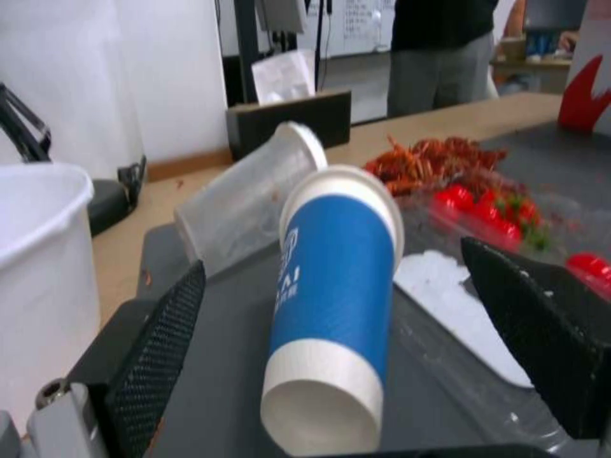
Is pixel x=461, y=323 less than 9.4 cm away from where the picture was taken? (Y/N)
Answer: N
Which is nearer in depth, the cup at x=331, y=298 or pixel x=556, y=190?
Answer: The cup at x=331, y=298
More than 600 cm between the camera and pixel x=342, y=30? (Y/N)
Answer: N
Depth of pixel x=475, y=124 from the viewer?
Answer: 68 cm
